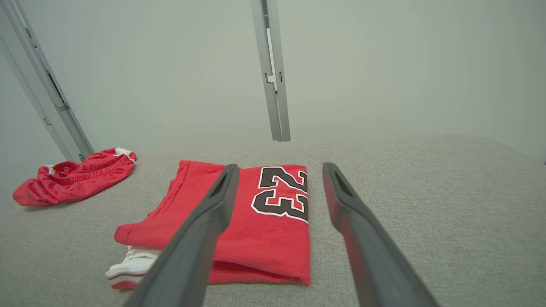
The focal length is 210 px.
How much larger is the depth of the surface at (97, 123) than that of the grey table at (427, 191) in centimeters? Round it. Tell me briefly.
The surface at (97, 123) is farther by 73 centimeters.

Judging from the image, how far is the grey table at (427, 191) from the folded red jersey at (265, 238) in centimeters? Round it. Tell me briefly.
It's about 24 centimeters.

I want to know how far the folded red jersey at (265, 238) is from the camera. Use centimeters. Round it. Tell me briefly.
I'd say 22 centimeters.

Find the distance between the surface at (259, 115) and the camera. Use centimeters. Round it. Tell me briefly.
Looks like 83 centimeters.

Is the surface at (235, 102) out past 59 centimeters from the camera? Write 1 for yes and 0 for no.
1

Please determine whether the surface at (444, 19) is closer to the camera than the surface at (49, 293). Write 1 for yes and 0 for no.
0

How far is the surface at (280, 270) from me, looking through this camera in centimeters? Round it. Tell me briefly.
Looks like 20 centimeters.

How far from the camera would you say the surface at (459, 114) is in centimeters? Round it. Tell me briefly.
Depth: 68 centimeters.

